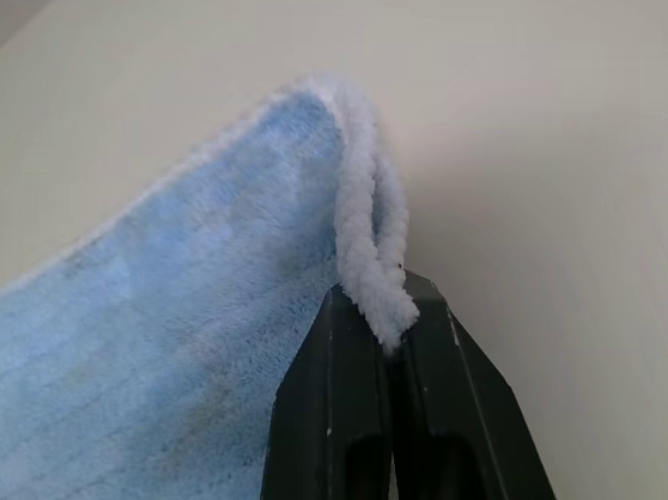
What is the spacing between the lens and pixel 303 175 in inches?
4.44

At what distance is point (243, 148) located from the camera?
0.398 feet

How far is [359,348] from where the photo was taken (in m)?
0.065

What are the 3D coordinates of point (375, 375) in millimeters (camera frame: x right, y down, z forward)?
(6, 17, 63)

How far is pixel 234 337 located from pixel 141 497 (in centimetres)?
3.9

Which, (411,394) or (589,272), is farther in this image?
(589,272)

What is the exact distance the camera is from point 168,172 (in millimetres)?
130

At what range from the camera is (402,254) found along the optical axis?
0.088 meters

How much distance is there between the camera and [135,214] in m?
0.133

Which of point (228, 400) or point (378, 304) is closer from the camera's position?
point (378, 304)

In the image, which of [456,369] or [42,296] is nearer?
[456,369]

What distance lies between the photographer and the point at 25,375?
137 millimetres

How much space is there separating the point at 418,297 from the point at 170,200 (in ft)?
0.263

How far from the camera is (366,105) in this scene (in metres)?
0.109

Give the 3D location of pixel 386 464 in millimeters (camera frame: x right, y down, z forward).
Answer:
(7, 27, 59)

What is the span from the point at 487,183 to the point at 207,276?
6.8 centimetres

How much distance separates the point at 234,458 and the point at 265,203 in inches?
2.24

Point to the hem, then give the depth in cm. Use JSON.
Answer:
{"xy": [371, 248], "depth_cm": 8.1}
